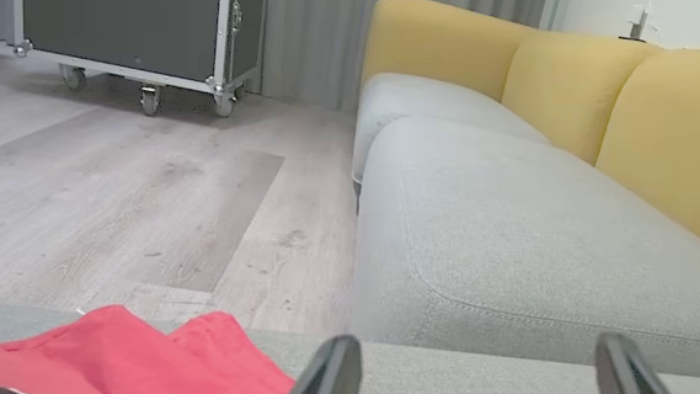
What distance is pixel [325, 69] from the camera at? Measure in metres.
3.655 m
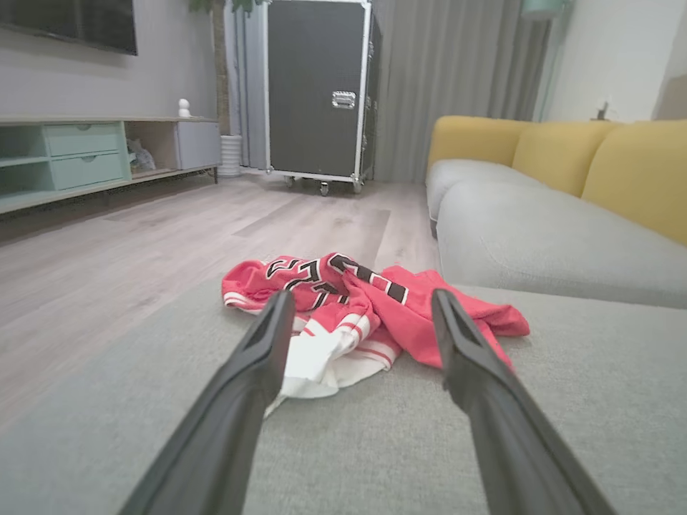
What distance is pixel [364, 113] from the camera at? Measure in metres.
2.561 m
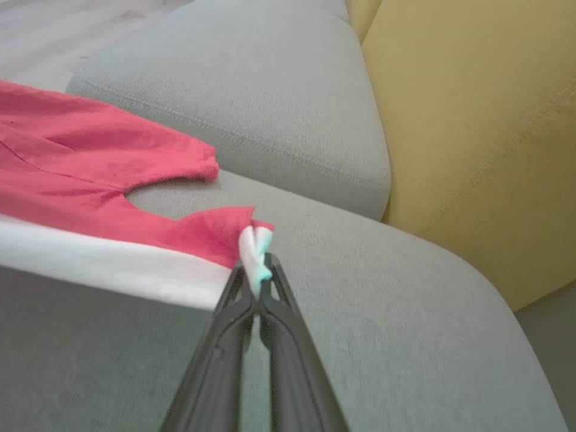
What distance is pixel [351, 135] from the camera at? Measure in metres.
0.527 m
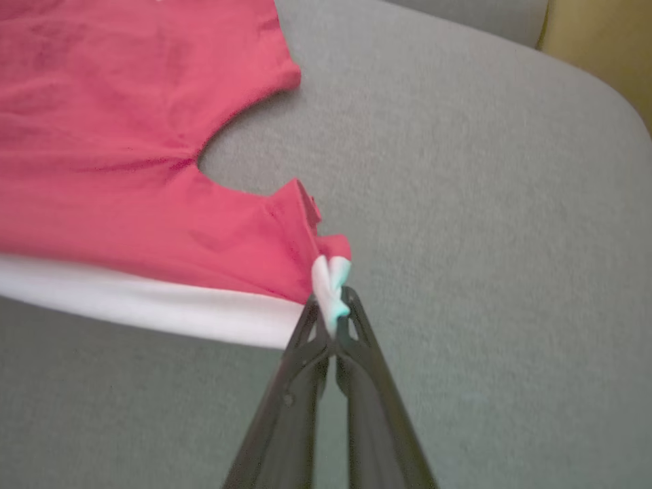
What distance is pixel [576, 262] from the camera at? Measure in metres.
0.244 m
